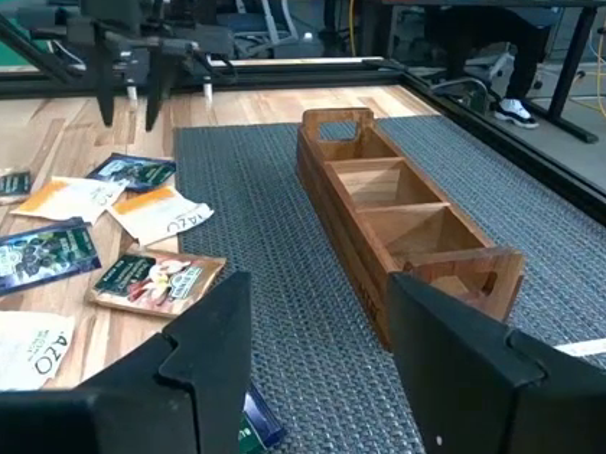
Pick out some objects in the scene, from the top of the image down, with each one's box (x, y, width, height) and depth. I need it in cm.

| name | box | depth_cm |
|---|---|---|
| wooden compartment box | [297, 108, 227, 239] | 32.4 |
| dark blue packet | [87, 153, 89, 39] | 46.2 |
| white orange packet | [12, 176, 114, 47] | 41.6 |
| white orange packet | [110, 186, 104, 60] | 39.8 |
| brown food packet | [89, 249, 138, 70] | 31.9 |

